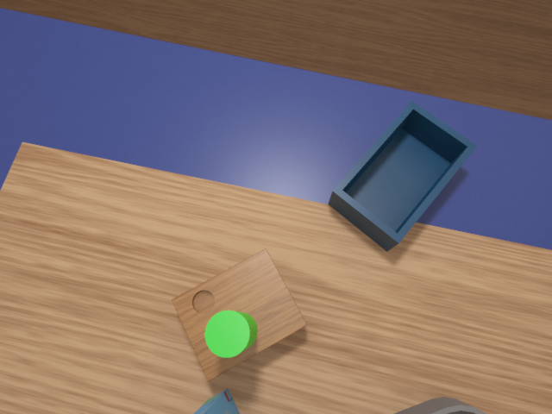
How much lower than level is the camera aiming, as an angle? 73°
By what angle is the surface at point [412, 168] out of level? 0°
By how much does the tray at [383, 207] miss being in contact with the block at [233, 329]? 3 in
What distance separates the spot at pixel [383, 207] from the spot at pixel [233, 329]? 8 in
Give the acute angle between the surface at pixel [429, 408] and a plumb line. 0°
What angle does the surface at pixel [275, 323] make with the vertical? 90°
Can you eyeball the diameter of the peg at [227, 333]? 1 in
